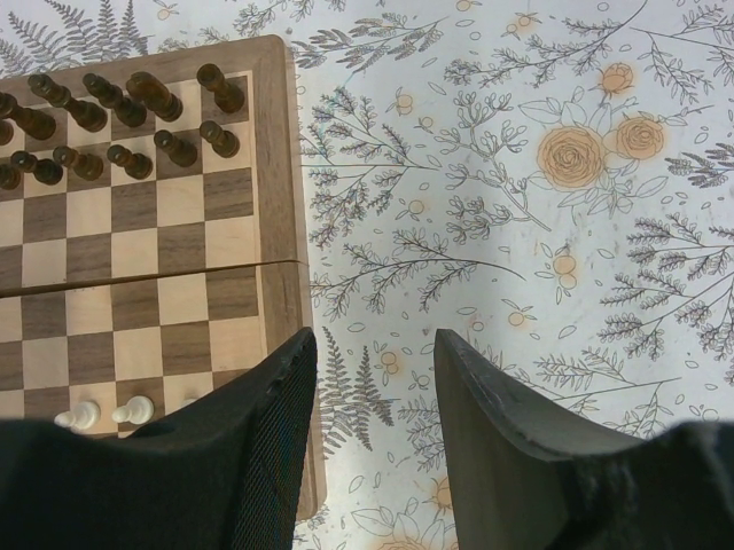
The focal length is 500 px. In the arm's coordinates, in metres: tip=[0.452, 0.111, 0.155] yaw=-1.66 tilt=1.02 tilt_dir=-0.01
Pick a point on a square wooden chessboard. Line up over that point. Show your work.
Square wooden chessboard: pixel (108, 289)
Going straight down, the gripper lands at: (414, 346)
Gap right in the image: about -0.182 m
Gap up in the image: about 0.035 m
Image right, in the arm's axes = (cos(yaw), sin(yaw)) = (cos(-1.66), sin(-1.66)) = (-0.089, -0.996)
Image up, in the arm's axes = (-sin(yaw), cos(yaw)) = (0.996, -0.089)
Move = gap right * image right + gap up * image up = -0.182 * (-0.089, -0.996) + 0.035 * (0.996, -0.089) = (0.051, 0.178) m
Target = tip + move = (0.452, 0.111) + (0.051, 0.178) = (0.503, 0.289) m
Distance to move = sqrt(0.051^2 + 0.178^2) = 0.185 m
Lined up before the move (within 0.02 m)? 0.185 >= 0.02, so no
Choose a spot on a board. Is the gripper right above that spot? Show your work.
Board: pixel (210, 217)
Going straight down, the gripper lands at: (414, 346)
Gap right in the image: about -0.117 m
Gap up in the image: about 0.077 m
Image right, in the arm's axes = (cos(yaw), sin(yaw)) = (cos(-1.66), sin(-1.66)) = (-0.089, -0.996)
Image up, in the arm's axes = (-sin(yaw), cos(yaw)) = (0.996, -0.089)
Move = gap right * image right + gap up * image up = -0.117 * (-0.089, -0.996) + 0.077 * (0.996, -0.089) = (0.087, 0.110) m
Target = tip + move = (0.452, 0.111) + (0.087, 0.110) = (0.539, 0.221) m
Distance to move = sqrt(0.087^2 + 0.110^2) = 0.140 m
Lined up (within 0.02 m)? 0.140 >= 0.02, so no
